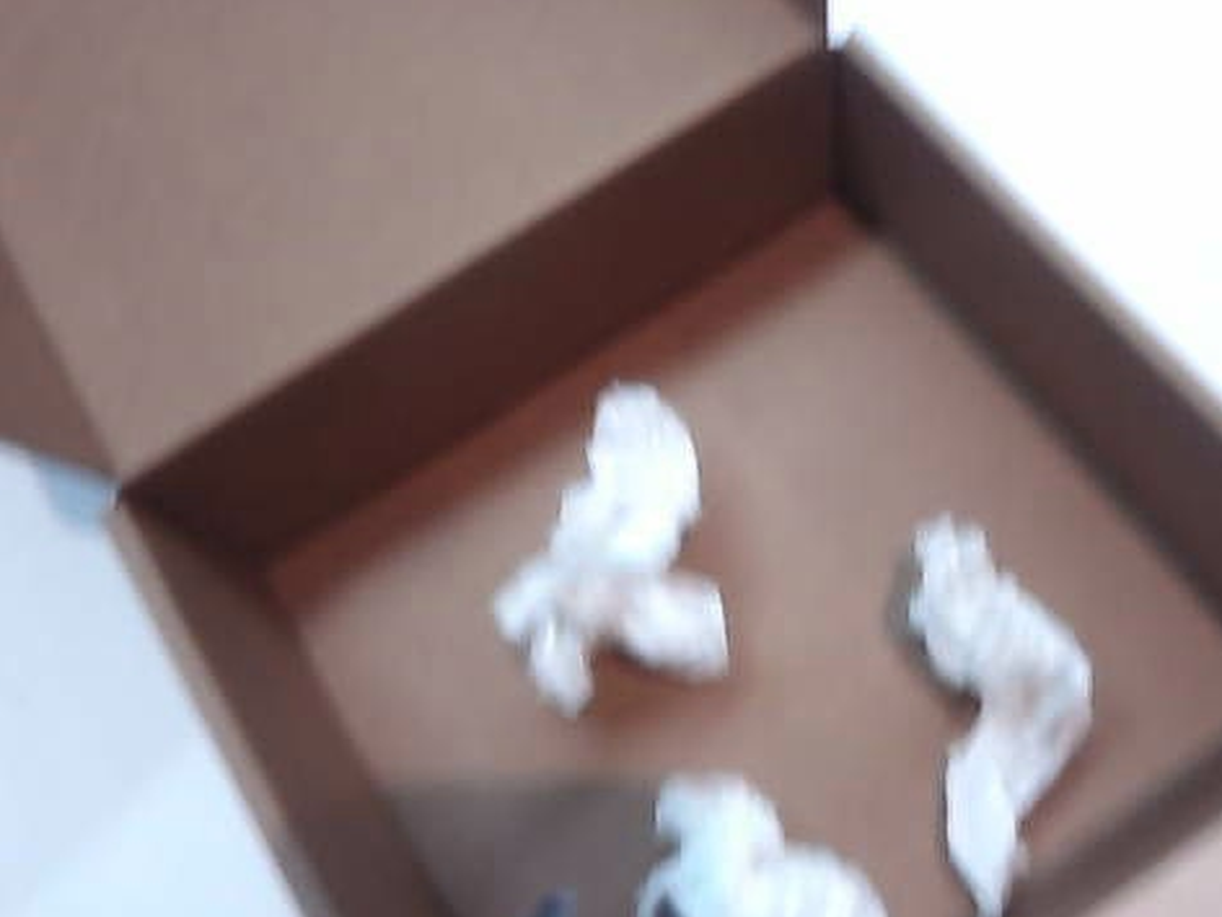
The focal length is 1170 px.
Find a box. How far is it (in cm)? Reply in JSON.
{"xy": [301, 164], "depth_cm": 28.0}
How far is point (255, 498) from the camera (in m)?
0.286
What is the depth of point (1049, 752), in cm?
25.8
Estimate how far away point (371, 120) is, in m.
0.282
